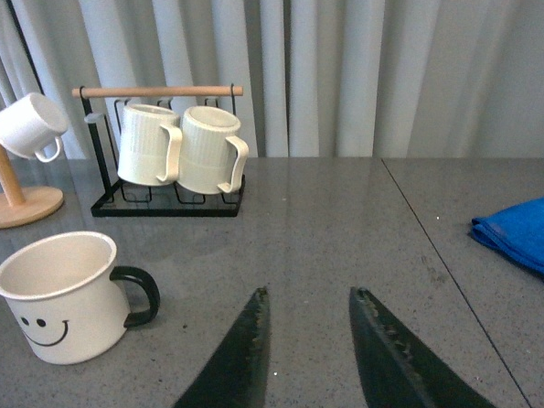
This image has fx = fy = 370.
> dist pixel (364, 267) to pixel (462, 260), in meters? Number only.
0.118
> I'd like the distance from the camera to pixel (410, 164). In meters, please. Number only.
0.695
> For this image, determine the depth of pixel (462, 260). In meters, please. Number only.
0.427
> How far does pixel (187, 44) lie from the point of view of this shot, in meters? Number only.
0.630
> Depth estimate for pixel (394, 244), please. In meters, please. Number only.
0.456
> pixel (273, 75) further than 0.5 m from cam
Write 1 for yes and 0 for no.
1
